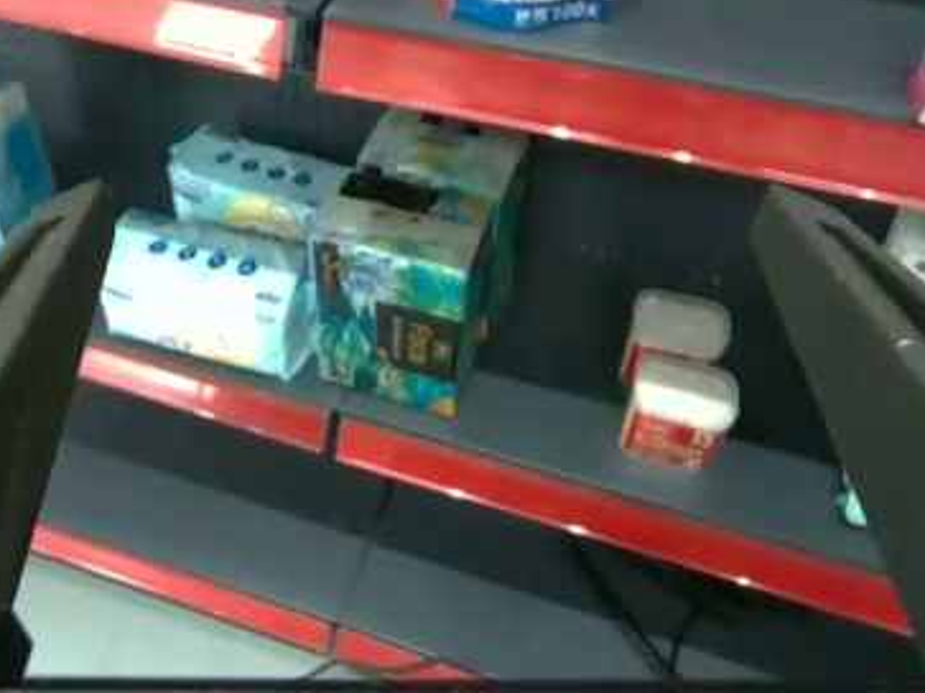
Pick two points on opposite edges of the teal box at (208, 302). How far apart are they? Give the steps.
True size ≈ 12.7 cm
Edges: (196, 355), (226, 231)
Apparent size = √((226 − 196)² + (355 − 231)²) = 128 px
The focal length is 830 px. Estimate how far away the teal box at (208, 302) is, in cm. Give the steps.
Distance = focal length × true size ÷ apparent size = 830 × 12.7 ÷ 128 = 82.4 cm
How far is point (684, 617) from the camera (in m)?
1.01
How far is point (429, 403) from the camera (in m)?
0.77
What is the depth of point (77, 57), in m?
0.94
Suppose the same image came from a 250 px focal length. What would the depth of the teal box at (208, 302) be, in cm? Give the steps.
Distance = focal length × true size ÷ apparent size = 250 × 12.7 ÷ 128 = 24.8 cm
